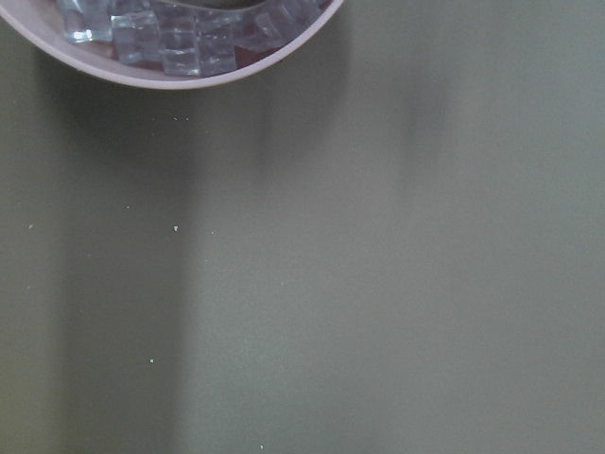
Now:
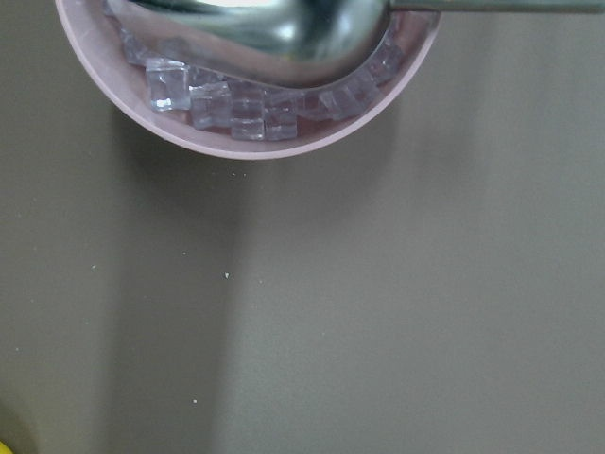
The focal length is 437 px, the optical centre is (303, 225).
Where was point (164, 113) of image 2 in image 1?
[84, 47]
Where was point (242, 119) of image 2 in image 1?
[173, 50]
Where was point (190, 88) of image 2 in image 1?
[112, 17]
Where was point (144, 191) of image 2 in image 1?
[78, 141]
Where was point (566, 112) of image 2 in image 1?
[524, 38]
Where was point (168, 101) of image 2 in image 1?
[88, 33]
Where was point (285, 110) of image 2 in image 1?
[220, 37]
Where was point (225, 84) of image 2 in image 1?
[151, 13]
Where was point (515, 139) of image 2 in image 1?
[472, 69]
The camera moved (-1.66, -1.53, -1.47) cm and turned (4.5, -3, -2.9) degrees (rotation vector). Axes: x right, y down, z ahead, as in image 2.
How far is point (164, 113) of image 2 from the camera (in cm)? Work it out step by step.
In image 1: (84, 47)
Lens distortion: small
Corrected for the turn = (84, 47) rotated by (-4.5, 3, 2.9) degrees = (126, 80)
Shift in x = 126 - 164 = -38 px
Pixels from centre = 126 - 303 = -177 px
Depth = (focal length * move right - pixels from centre * move ahead) / shift = (437 * (-1.66) - (-177) * (-1.47)) / (-38) = (-725.42 - 260.19) / (-38) = -985.61 / (-38) = 25.9 cm
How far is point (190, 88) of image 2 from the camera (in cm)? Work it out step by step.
In image 1: (112, 17)
Lens distortion: small
Corrected for the turn = (112, 17) rotated by (-4.5, 3, 2.9) degrees = (154, 53)
Shift in x = 154 - 190 = -36 px
Pixels from centre = 154 - 303 = -149 px
Depth = (focal length * move right - pixels from centre * move ahead) / shift = (437 * (-1.66) - (-149) * (-1.47)) / (-36) = (-725.42 - 219.03) / (-36) = -944.45 / (-36) = 26.2 cm
